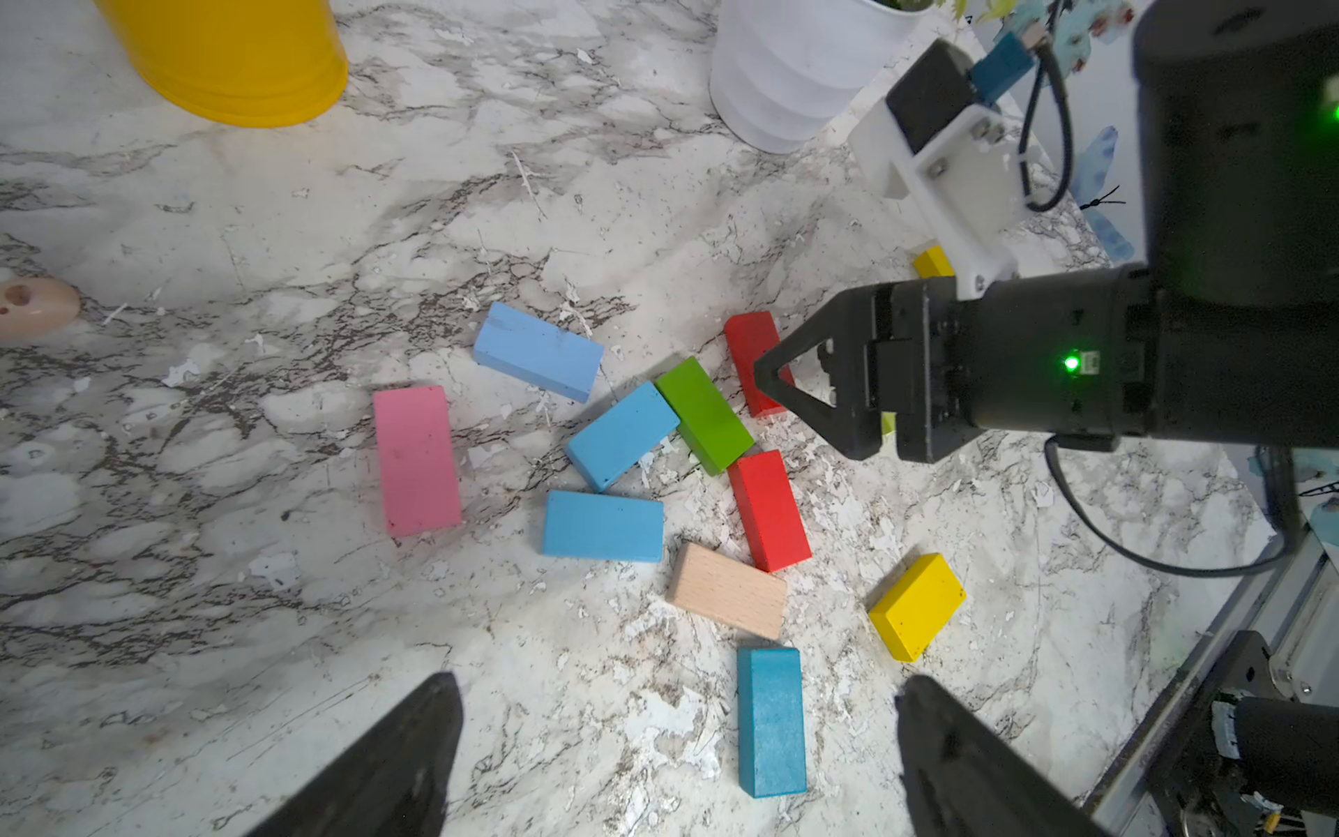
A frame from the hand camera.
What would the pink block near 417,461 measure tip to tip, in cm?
I'd guess 6.1 centimetres.

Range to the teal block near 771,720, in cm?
Estimated at 22.9 centimetres.

